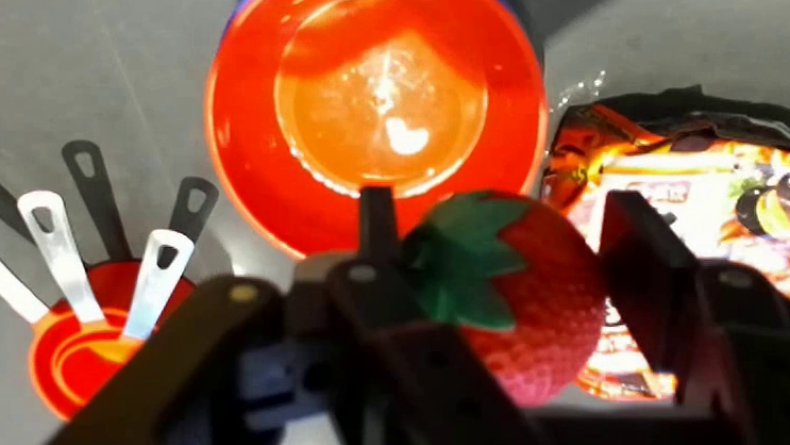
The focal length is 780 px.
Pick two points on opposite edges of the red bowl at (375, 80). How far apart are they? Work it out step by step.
Physical size ≈ 13.8 cm
Opposite edges: (208, 140), (525, 34)
Size in the image = sqrt((525 - 208)^2 + (140 - 34)^2) = 334 px
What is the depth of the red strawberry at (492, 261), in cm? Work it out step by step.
Physical size ≈ 4.4 cm
Opposite edges: (437, 206), (587, 357)
Size in the image = sqrt((587 - 437)^2 + (357 - 206)^2) = 213 px
Distance from the camera = focal length * physical size / size in the image = 780 * 4.4 / 213 = 16.1 cm
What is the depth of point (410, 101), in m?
0.363
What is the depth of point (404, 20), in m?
0.347
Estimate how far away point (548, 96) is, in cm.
36.7
